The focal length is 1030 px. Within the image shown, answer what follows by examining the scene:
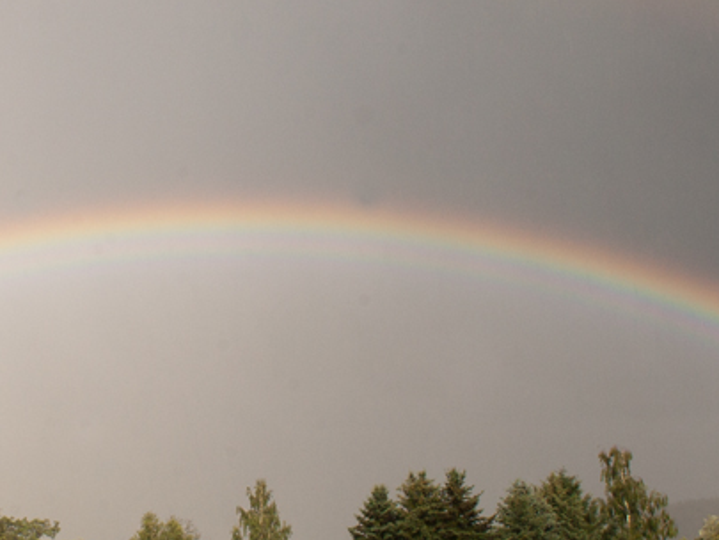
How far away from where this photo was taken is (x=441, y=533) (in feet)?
205

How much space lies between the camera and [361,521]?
65371mm

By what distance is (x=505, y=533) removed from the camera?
6634 centimetres

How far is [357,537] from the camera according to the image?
213ft

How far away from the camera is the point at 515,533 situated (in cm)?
6755
